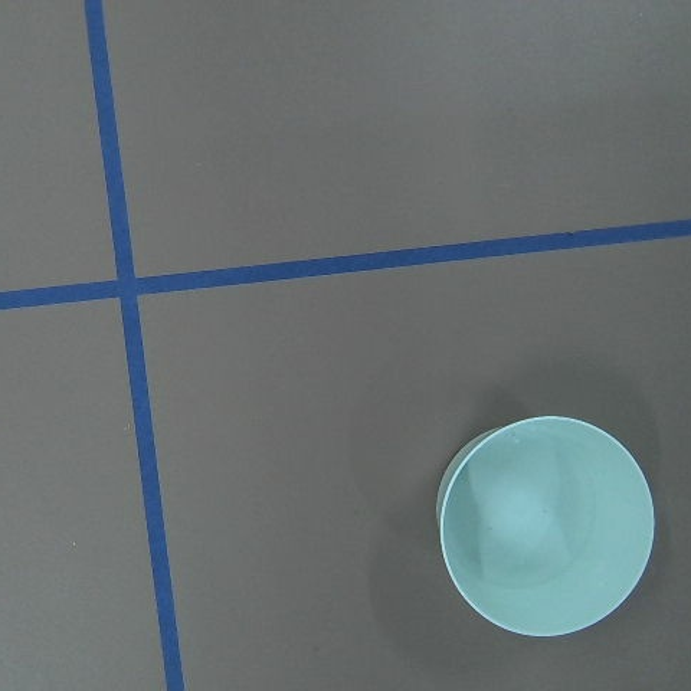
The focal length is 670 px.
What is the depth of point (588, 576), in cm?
39.2
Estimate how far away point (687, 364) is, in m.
0.413
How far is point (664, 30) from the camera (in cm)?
40.8
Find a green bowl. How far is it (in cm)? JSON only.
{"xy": [546, 503], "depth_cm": 40.8}
